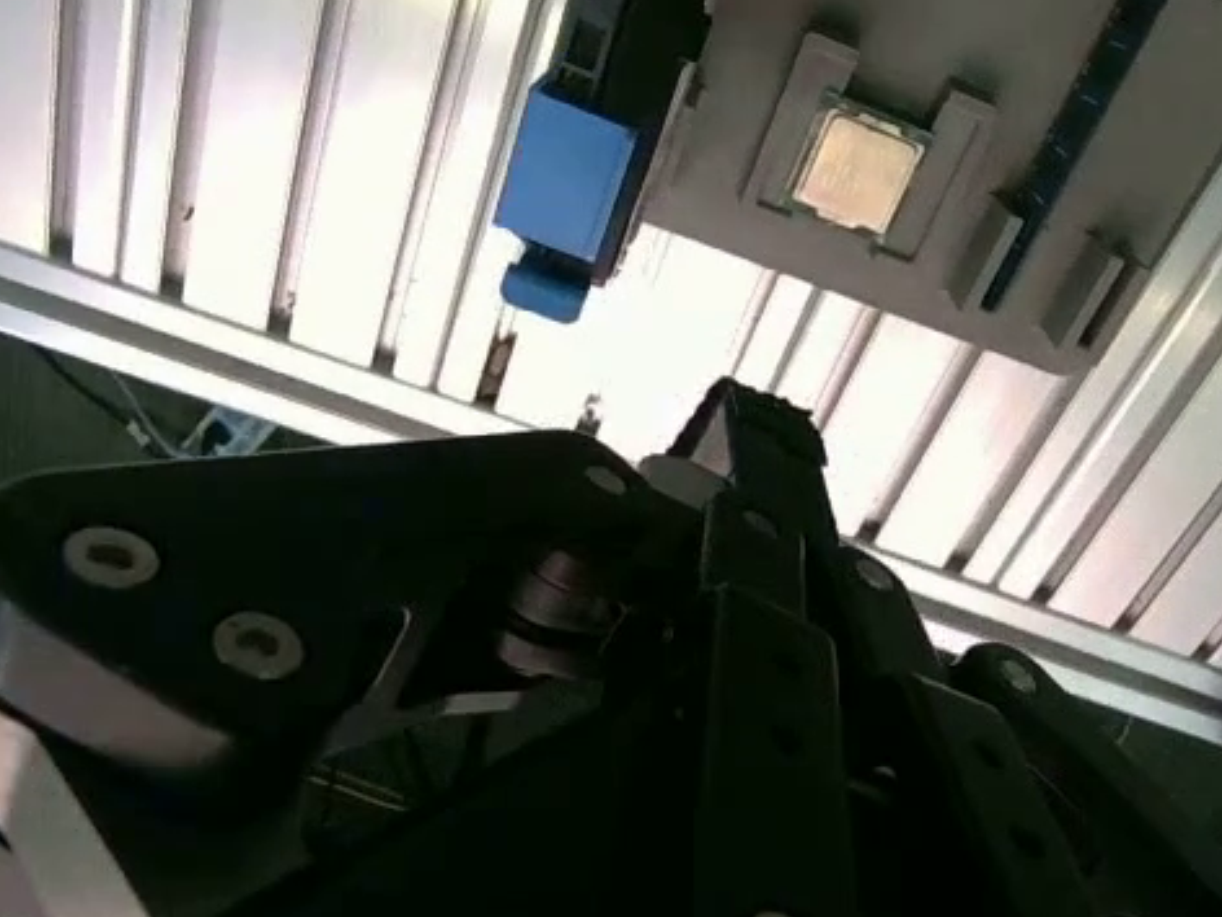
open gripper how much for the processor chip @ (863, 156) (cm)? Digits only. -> 3.3
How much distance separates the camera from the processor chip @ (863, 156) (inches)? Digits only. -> 12.6
